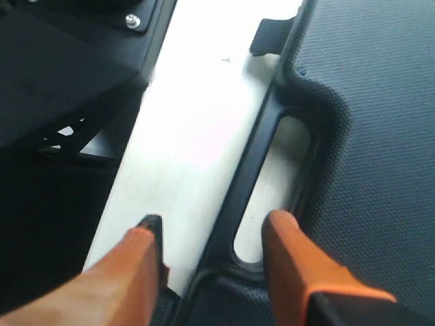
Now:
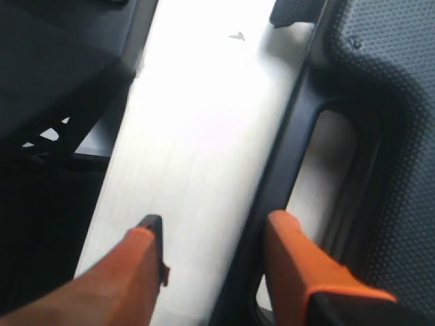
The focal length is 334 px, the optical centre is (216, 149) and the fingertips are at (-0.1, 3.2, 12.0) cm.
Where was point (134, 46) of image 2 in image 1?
[149, 63]
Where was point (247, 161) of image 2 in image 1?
[229, 151]
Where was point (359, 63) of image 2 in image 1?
[304, 84]
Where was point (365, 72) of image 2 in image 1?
[308, 90]
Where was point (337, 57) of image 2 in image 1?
[291, 80]
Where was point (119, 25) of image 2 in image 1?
[139, 48]
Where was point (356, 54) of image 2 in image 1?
[302, 79]
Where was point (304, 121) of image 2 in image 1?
[269, 123]
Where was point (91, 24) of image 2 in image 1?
[117, 45]
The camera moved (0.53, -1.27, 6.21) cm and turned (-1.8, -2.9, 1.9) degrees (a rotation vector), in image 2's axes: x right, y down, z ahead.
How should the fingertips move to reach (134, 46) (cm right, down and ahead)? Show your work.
In image 1: (149, 63)
Lens distortion: small
Without the rotation = (149, 63) rotated by (1.8, 2.9, -1.9) degrees = (163, 55)
Disparity in x = 163 - 134 = 29 px
Pixels from centre = 163 - 216 = -53 px
Depth = (focal length * move right - pixels from centre * move ahead) / disparity = (334 * 0.53 - (-53) * 6.21) / 29 = (177.02 - (-329.13)) / 29 = 506.15 / 29 = 17.5 cm
Right of the camera = (x - centre x) * depth / focal length = (134 - 216) * 17.5 / 334 = -4.3 cm
Down from the camera = (y - centre y) * depth / focal length = (46 - 149) * 17.5 / 334 = -5.4 cm
From the fingertips = (right, down, depth) - fingertips = (-4.3, -5.4, 17.5) - (-0.1, 3.2, 12.0) = (-4.2, -8.6, 5.5) cm
Between the fingers? no
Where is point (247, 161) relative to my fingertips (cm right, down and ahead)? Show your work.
In image 1: (229, 151)
Lens distortion: small
Without the rotation = (229, 151) rotated by (1.8, 2.9, -1.9) degrees = (246, 140)
Disparity in y = 140 - 161 = -21 px
Pixels from centre = 140 - 149 = -9 px
Depth = (focal length * move down - pixels from centre * move ahead) / disparity = (334 * (-1.27) - (-9) * 6.21) / (-21) = (-424.18 - (-55.89)) / (-21) = -368.29 / (-21) = 17.5 cm
Right of the camera = (x - centre x) * depth / focal length = (247 - 216) * 17.5 / 334 = 1.6 cm
Down from the camera = (y - centre y) * depth / focal length = (161 - 149) * 17.5 / 334 = 0.6 cm
From the fingertips = (right, down, depth) - fingertips = (1.6, 0.6, 17.5) - (-0.1, 3.2, 12.0) = (1.7, -2.6, 5.5) cm
Between the fingers? no
